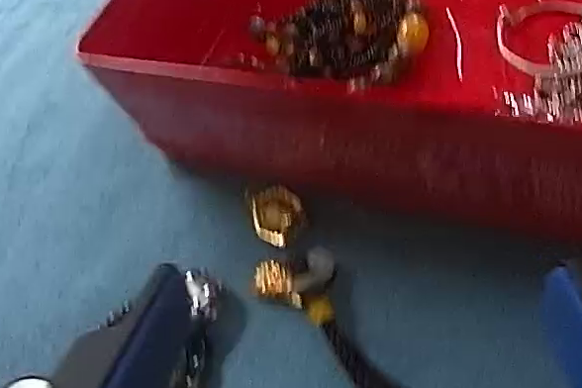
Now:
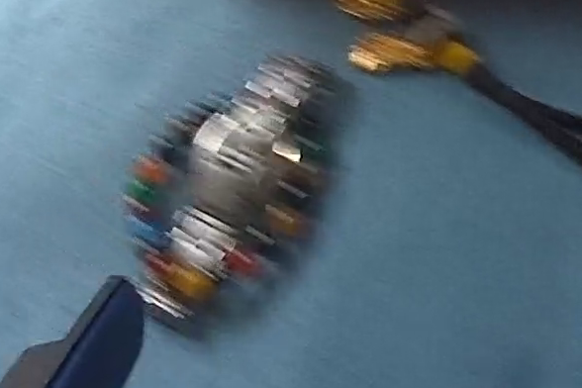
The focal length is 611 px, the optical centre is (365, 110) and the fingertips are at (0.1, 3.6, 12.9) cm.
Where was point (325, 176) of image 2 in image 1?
[203, 386]
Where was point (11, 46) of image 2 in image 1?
[8, 190]
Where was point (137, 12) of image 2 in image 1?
[103, 180]
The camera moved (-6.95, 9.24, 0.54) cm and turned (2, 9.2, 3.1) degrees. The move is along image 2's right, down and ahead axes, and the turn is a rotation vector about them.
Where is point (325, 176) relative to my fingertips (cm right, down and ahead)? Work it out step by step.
Match in image 1: (203, 386)
Lens distortion: too large to triangulate
Estimated depth ≈ 17.6 cm
Right of the camera = (x - centre x) · depth / focal length = (325 - 365) · 17.6 / 611 = -1.2 cm
Down from the camera = (y - centre y) · depth / focal length = (176 - 110) · 17.6 / 611 = 1.9 cm
From the fingertips = (right, down, depth) - fingertips = (-1.2, 1.9, 17.6) - (0.1, 3.6, 12.9) = (-1.3, -1.7, 4.7) cm
Between the fingers? no
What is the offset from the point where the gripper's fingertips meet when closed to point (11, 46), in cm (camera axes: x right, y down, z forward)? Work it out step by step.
Match in image 1: (8, 190)
Lens distortion: too large to triangulate
Estimated depth ≈ 25.2 cm
Right of the camera ≈ -16.7 cm
Down from the camera ≈ -3.1 cm
From the fingertips = (right, down, depth) - fingertips = (-16.7, -3.1, 25.2) - (0.1, 3.6, 12.9) = (-16.8, -6.7, 12.3) cm
Between the fingers? no
